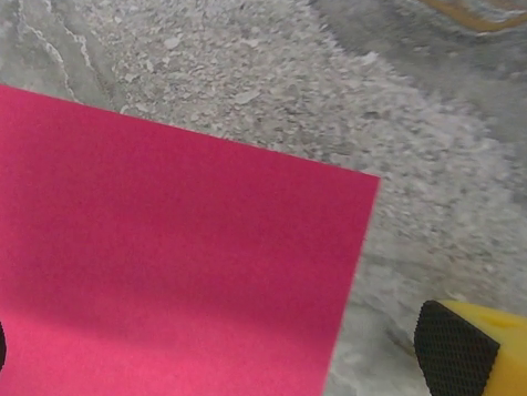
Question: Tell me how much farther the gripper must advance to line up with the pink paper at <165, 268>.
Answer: Something like 0.7 inches.

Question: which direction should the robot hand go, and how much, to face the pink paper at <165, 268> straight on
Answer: That's 0.4 inches to the left and 0.0 inches up.

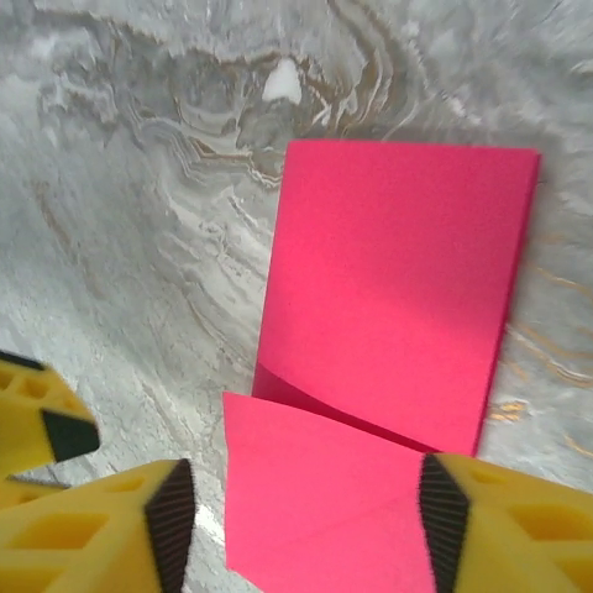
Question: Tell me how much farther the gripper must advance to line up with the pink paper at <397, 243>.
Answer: Something like 3.5 inches.

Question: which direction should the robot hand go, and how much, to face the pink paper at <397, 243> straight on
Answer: That's 1.3 inches to the right and 0.7 inches up.

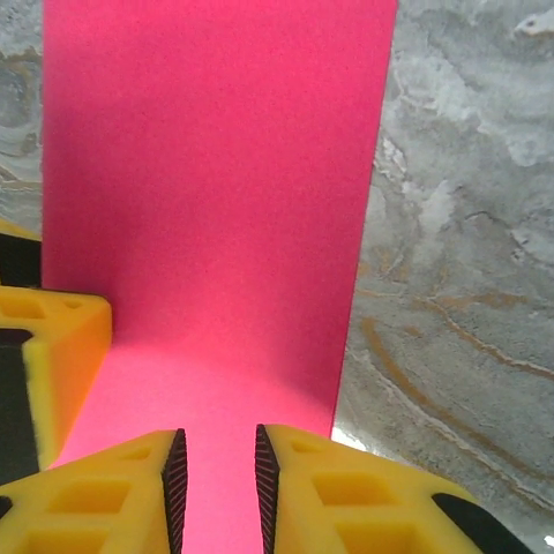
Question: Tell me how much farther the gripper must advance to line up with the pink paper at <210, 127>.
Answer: Something like 1.7 inches.

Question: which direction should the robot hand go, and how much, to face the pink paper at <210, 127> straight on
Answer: That's 0.1 inches to the left and 2.3 inches up.

